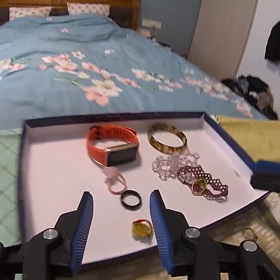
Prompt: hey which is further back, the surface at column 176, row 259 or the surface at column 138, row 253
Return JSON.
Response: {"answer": "surface at column 138, row 253"}

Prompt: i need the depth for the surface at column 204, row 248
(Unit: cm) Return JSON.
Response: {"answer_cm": 6.6}

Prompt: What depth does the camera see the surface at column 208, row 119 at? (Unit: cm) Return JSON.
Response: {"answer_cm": 33.6}

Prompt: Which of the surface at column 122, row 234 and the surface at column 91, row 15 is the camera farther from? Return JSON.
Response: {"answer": "surface at column 91, row 15"}

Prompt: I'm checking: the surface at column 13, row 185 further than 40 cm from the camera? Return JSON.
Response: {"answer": false}

